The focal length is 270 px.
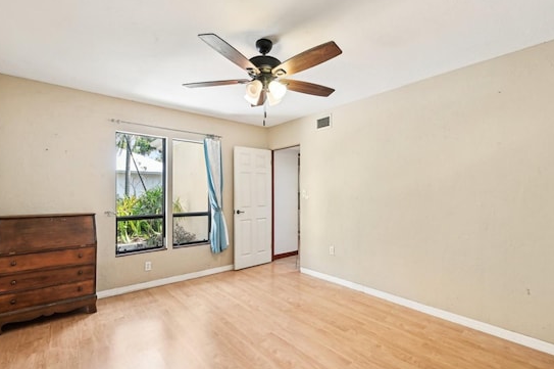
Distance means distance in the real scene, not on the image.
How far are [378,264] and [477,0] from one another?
268 cm

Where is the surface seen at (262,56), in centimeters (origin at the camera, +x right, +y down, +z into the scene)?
(-11, -101, 219)

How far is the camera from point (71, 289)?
9.15ft

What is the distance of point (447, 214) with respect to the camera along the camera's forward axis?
9.08 ft

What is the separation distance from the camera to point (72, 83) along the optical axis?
3086 mm

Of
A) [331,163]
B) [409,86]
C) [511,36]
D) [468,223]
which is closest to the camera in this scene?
[511,36]

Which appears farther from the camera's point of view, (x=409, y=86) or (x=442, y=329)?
(x=409, y=86)

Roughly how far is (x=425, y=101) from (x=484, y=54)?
617 mm

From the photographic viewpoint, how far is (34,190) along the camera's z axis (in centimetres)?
296

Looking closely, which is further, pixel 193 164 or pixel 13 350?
pixel 193 164

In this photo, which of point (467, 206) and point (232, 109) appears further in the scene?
point (232, 109)

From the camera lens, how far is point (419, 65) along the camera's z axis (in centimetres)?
266

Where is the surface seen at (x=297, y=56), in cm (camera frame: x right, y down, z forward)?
(14, -87, 188)

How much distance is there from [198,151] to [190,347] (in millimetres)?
3546

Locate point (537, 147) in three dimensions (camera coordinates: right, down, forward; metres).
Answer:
(2.18, -0.30, 2.26)

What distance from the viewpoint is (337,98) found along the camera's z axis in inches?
141

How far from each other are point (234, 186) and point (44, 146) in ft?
8.06

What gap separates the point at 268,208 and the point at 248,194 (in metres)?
0.52

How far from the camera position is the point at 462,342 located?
2.27 meters

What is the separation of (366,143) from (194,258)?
3.02 metres

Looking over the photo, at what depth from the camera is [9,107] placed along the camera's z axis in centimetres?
288

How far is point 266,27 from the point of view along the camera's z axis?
205 cm

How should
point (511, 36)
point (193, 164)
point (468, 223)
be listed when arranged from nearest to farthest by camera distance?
1. point (511, 36)
2. point (468, 223)
3. point (193, 164)
